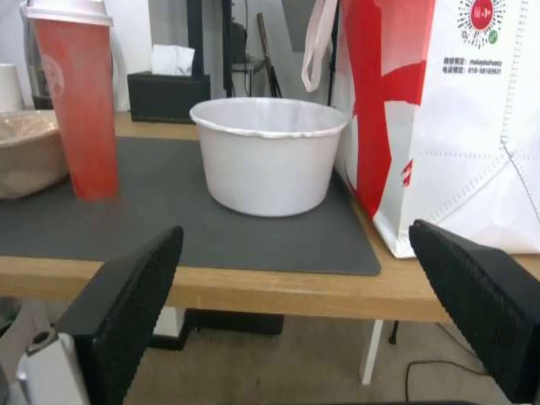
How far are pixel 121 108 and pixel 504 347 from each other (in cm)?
103.7

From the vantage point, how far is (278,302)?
27.1 centimetres

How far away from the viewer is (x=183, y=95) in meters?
0.778

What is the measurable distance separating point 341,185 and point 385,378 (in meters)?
0.942

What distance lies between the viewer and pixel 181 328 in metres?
1.229

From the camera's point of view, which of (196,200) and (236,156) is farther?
(196,200)

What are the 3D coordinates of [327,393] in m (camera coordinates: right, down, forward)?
(0.223, 0.562, 1.095)

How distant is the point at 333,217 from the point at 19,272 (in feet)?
1.151

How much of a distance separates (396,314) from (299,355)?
103.7cm

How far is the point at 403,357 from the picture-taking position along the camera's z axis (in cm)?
123.0

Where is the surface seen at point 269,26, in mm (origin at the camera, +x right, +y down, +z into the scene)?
(-4, -1420, 3015)

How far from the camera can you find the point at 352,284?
11.07 inches

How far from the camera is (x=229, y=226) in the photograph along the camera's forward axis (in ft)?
1.175

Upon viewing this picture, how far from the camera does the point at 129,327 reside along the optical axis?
0.271 ft

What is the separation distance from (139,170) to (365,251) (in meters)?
0.389

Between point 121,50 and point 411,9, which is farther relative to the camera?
point 121,50

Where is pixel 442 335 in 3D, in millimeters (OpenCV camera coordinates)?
(830, 480, 1338)

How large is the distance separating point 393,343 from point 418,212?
1.162 metres

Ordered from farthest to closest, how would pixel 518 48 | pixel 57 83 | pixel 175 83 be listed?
pixel 175 83 > pixel 57 83 > pixel 518 48

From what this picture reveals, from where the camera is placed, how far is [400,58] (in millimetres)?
280

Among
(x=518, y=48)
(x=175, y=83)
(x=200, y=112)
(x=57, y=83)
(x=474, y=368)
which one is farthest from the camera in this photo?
(x=474, y=368)

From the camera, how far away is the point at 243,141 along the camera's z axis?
0.334m

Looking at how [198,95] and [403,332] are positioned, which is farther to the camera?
[403,332]
